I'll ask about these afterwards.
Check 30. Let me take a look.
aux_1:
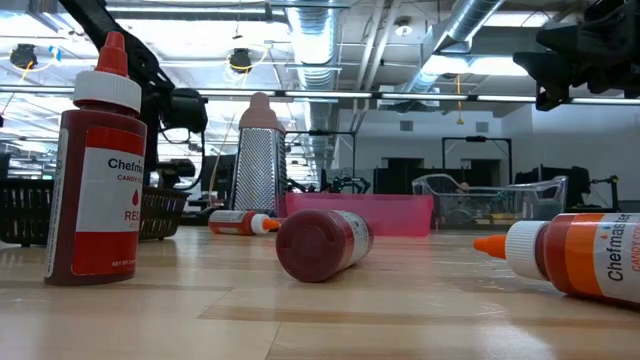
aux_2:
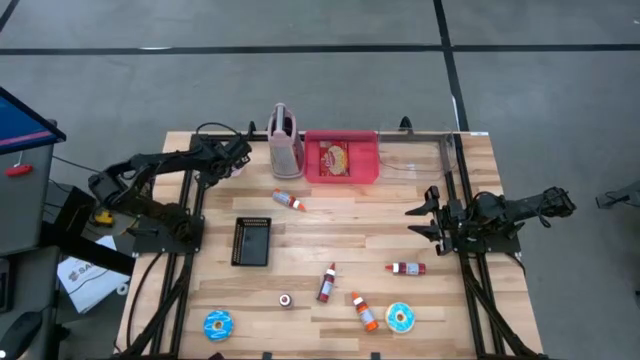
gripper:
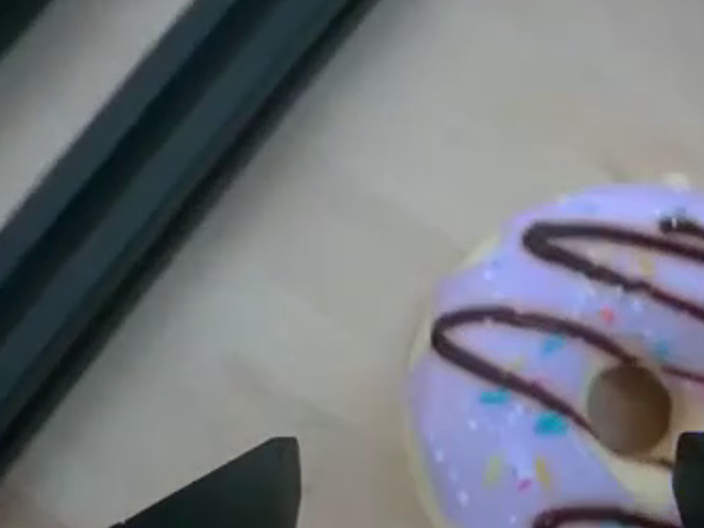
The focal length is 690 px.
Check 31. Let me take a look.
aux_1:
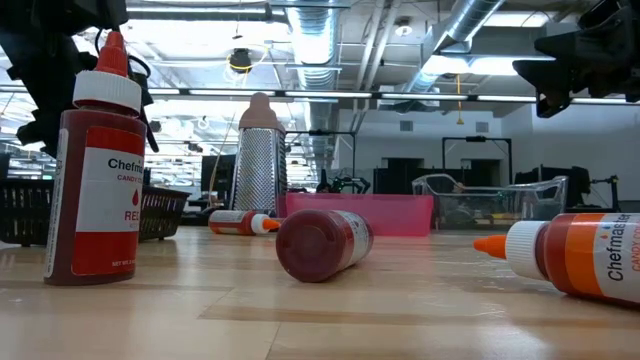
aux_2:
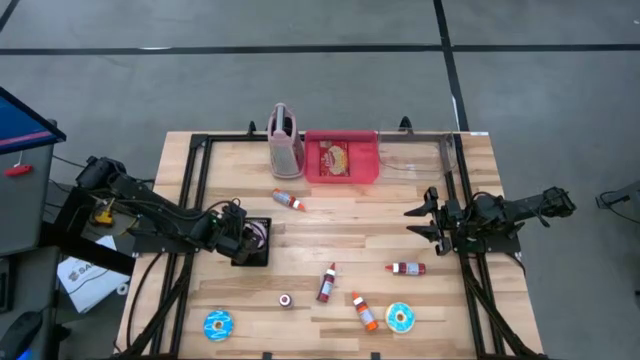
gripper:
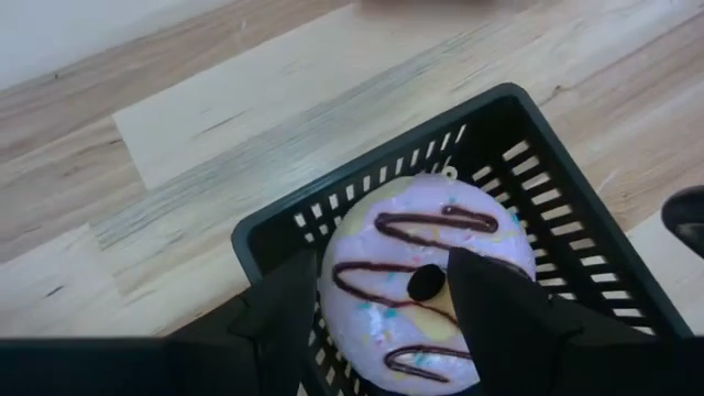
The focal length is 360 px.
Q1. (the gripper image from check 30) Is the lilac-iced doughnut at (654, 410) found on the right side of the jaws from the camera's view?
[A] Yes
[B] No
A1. A

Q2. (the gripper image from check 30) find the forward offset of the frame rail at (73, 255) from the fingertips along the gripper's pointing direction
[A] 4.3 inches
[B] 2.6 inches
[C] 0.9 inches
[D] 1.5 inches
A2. C

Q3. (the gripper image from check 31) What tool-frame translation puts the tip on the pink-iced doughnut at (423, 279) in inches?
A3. Right 0.5 inches / down 0.5 inches / forward 0.4 inches

